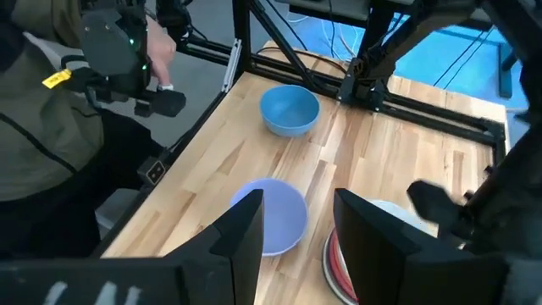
Question: Looking at the picture, what's the actual width of the blue bowl seen at (289, 102) (mm)? No need to be exact. Digits only.
Answer: 149

Question: Depth to the blue bowl seen at (289, 102), please. Answer in mm. No need to be exact. Digits only.
Answer: 732

